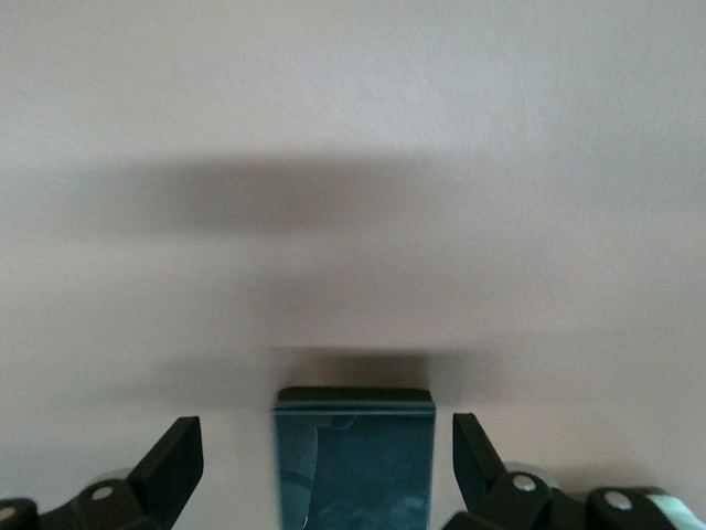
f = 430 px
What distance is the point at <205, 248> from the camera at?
Somewhere near 17.9 cm.
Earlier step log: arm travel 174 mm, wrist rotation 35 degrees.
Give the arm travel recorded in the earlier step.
174 mm
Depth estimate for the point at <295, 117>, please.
About 16.5 cm.
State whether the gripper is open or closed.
Open
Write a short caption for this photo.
Gripper over a pale surface
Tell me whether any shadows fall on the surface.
Yes, soft shadows fall across it.
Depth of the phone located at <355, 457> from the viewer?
I'd estimate 18.9 cm.
